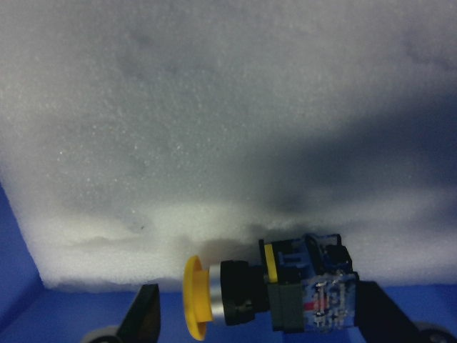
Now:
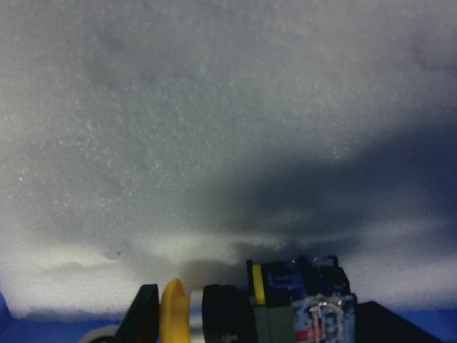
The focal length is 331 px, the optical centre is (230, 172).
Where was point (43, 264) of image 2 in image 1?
[74, 238]
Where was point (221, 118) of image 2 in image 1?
[235, 106]
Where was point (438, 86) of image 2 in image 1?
[428, 76]
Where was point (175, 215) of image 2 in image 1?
[193, 193]
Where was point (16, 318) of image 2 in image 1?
[48, 288]
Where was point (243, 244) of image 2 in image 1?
[254, 222]
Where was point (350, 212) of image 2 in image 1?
[350, 191]
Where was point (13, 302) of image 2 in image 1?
[46, 273]
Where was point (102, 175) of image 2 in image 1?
[129, 156]
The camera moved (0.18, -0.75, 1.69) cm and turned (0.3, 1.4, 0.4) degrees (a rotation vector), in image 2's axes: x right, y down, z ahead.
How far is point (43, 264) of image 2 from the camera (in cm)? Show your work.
Match in image 1: (74, 238)
Lens distortion: small
With the camera's turn undone = (74, 238) rotated by (-0.3, -1.4, -0.4) degrees = (64, 242)
Disparity in y = 242 - 264 = -22 px
Pixels from centre = 242 - 172 = 70 px
Depth = (focal length * move down - pixels from centre * move ahead) / disparity = (331 * (-0.75) - 70 * 1.69) / (-22) = (-248.25 - 118.3) / (-22) = -366.55 / (-22) = 16.7 cm
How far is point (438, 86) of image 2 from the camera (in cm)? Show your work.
Match in image 1: (428, 76)
Lens distortion: small
With the camera's turn undone = (428, 76) rotated by (-0.3, -1.4, -0.4) degrees = (416, 78)
Disparity in x = 416 - 438 = -22 px
Pixels from centre = 416 - 230 = 186 px
Depth = (focal length * move right - pixels from centre * move ahead) / disparity = (331 * 0.18 - 186 * 1.69) / (-22) = (59.58 - 314.34) / (-22) = -254.76 / (-22) = 11.6 cm
